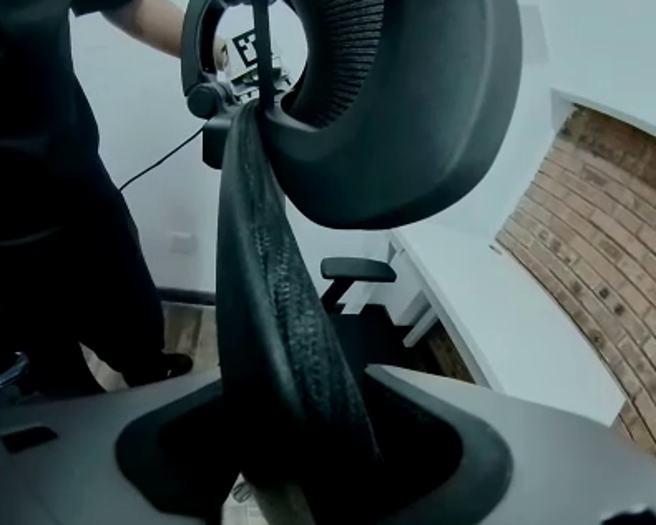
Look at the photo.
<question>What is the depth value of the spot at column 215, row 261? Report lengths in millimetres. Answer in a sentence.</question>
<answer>I'd say 1006 mm.</answer>
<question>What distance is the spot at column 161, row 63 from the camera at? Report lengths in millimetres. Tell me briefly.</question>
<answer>Around 537 mm.</answer>
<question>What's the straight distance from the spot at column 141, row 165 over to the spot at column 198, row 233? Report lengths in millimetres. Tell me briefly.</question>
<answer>Straight line: 331 mm.</answer>
